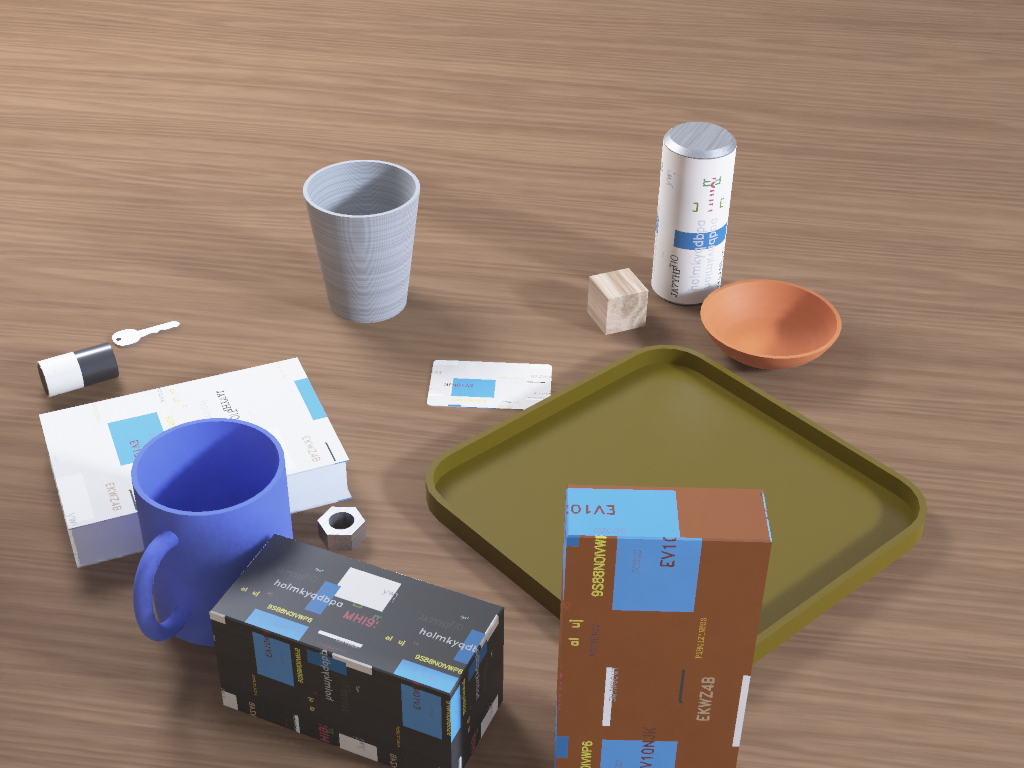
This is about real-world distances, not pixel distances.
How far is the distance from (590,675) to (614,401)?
35.1cm

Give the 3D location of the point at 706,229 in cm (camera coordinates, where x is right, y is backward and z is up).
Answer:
(14.4, -109.5, 11.4)

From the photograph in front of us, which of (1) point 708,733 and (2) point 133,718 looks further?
(2) point 133,718

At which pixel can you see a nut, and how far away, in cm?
[342, 536], 91.0 cm

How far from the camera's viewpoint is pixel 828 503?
3.132ft

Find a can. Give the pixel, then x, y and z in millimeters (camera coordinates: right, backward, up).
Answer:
[692,212], at (132, -1086, 126)

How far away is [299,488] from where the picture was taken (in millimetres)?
937

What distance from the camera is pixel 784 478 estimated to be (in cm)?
97.4

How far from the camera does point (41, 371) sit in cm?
102.7

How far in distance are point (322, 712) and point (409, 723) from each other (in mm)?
54

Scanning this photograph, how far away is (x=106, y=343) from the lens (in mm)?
1047

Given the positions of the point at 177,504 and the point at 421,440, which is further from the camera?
the point at 421,440

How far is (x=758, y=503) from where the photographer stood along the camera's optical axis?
677 millimetres

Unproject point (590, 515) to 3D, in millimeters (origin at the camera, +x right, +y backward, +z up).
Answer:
(35, -669, -59)

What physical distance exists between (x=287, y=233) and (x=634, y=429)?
0.37m

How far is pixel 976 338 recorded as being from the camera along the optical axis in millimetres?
1111

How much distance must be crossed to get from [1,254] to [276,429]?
36.6 cm

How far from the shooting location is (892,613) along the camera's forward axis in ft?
2.89
